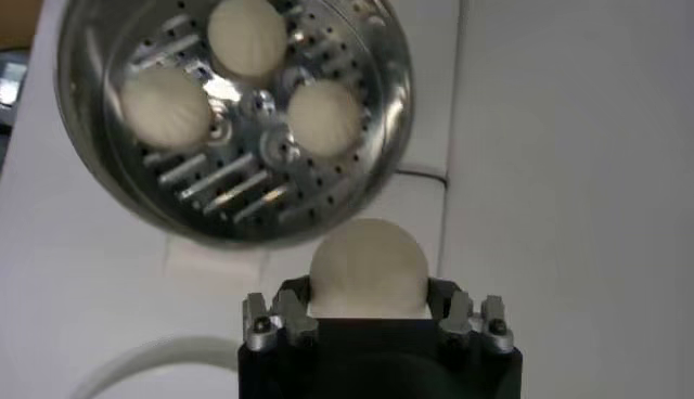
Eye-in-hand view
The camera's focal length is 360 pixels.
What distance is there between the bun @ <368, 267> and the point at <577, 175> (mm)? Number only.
593
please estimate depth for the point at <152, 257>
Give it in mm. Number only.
469
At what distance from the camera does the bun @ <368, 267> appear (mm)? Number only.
227
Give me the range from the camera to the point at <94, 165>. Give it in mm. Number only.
269
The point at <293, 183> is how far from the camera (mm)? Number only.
379
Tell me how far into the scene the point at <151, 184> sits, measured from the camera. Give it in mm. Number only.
342
